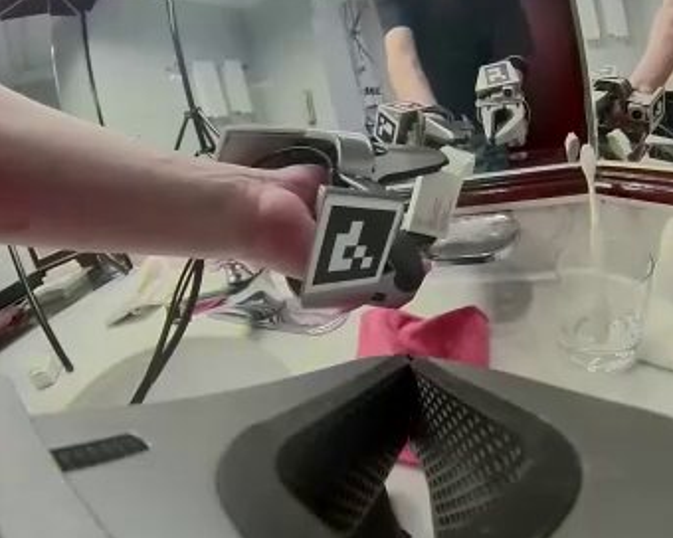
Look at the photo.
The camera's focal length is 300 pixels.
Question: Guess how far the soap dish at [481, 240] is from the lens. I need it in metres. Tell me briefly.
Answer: Relative to the camera, the soap dish at [481, 240] sits at a depth of 0.273 meters.

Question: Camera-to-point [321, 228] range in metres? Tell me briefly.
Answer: The z-distance from the camera to point [321, 228] is 0.142 meters.

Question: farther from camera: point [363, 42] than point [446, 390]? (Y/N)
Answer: Y

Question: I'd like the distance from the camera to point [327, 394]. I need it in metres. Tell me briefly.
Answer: Point [327, 394] is at a depth of 0.087 meters.

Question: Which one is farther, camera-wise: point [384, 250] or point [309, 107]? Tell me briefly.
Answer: Ranking point [384, 250] and point [309, 107] by depth, the farther comes out as point [309, 107].

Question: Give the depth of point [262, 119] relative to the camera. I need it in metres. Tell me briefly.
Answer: From the lens, point [262, 119] is about 1.946 meters away.

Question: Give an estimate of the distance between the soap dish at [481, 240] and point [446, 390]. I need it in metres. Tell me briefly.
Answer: The segment joining the soap dish at [481, 240] and point [446, 390] has a length of 0.227 meters.

